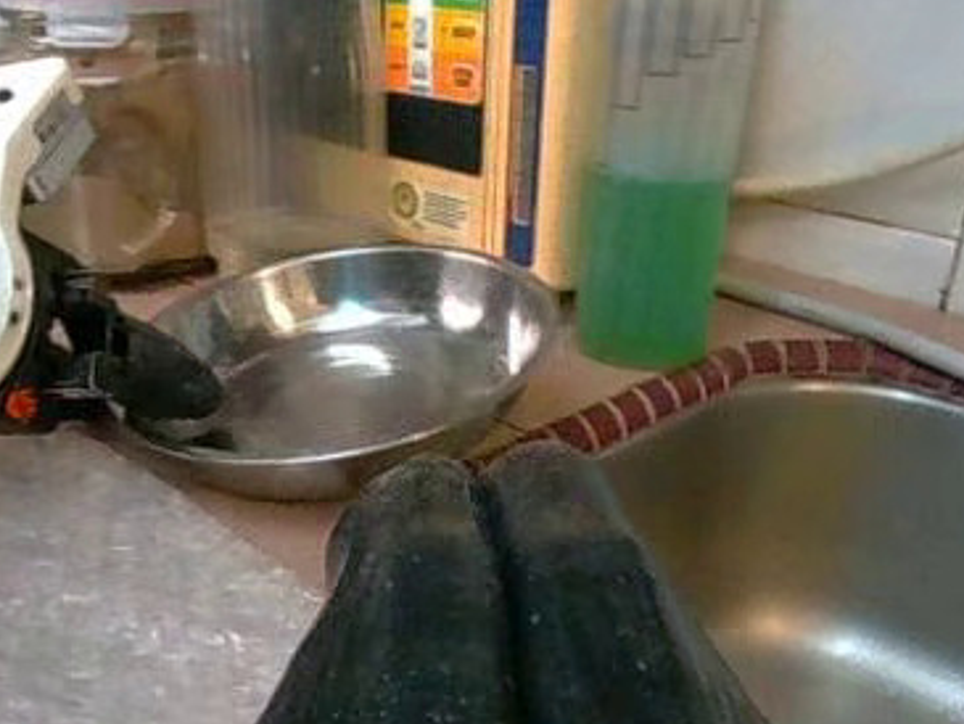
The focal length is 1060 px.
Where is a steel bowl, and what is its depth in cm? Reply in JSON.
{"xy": [376, 355], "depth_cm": 44.4}
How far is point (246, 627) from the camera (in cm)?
26.4
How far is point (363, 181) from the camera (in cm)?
53.1
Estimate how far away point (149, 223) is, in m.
0.537
